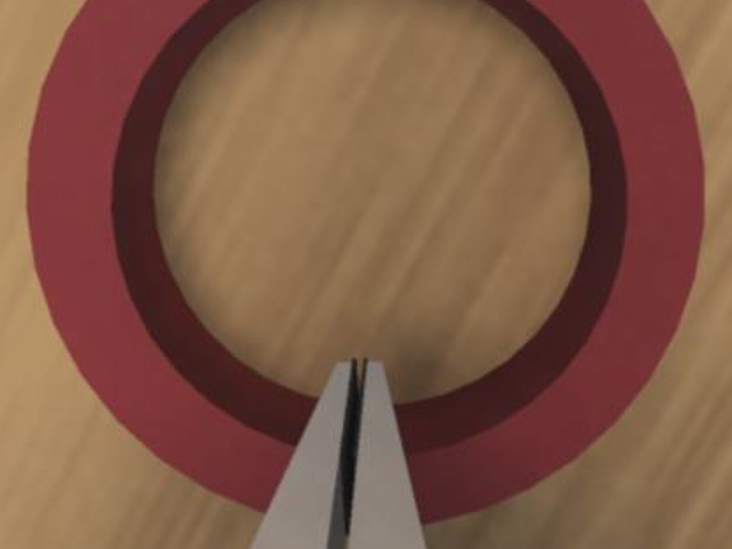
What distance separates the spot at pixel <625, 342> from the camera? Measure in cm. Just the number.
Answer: 13.2
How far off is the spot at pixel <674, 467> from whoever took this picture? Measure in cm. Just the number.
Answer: 16.1
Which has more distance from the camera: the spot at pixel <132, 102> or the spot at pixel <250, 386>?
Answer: spot at pixel <250, 386>
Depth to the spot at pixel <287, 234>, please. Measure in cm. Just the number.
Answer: 15.4
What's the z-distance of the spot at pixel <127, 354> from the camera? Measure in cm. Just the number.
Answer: 13.4
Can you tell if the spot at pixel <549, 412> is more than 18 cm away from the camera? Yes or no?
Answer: no
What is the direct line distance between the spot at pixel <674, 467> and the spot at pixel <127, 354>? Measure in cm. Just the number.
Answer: 10.1
